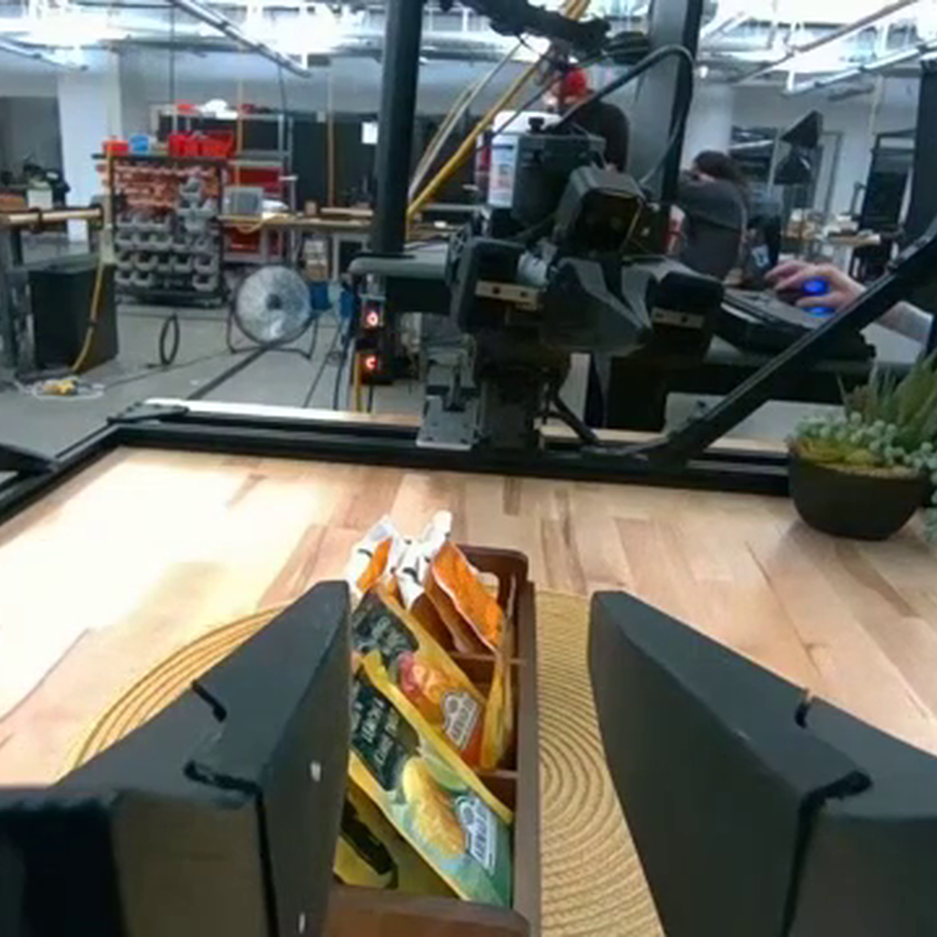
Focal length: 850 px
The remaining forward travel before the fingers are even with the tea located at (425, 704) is 18.3 centimeters.
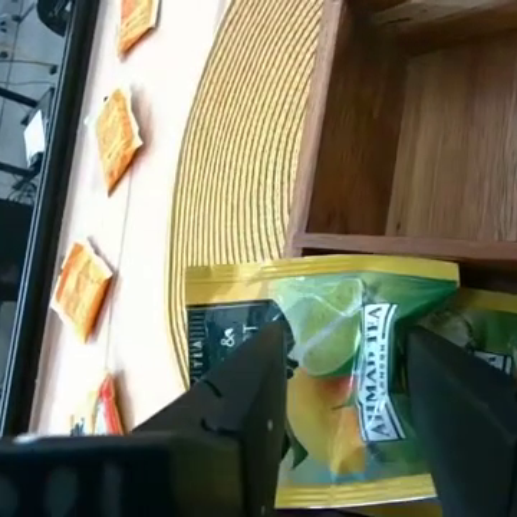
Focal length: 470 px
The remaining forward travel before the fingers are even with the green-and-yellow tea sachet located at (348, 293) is 1.1 centimeters.
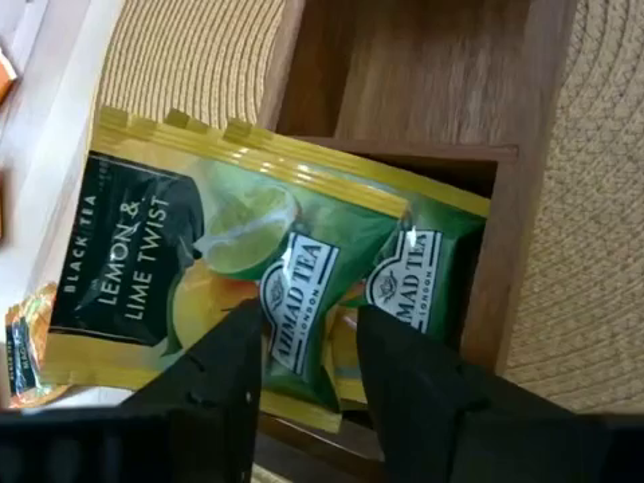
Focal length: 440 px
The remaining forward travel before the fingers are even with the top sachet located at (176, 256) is 0.8 centimeters.
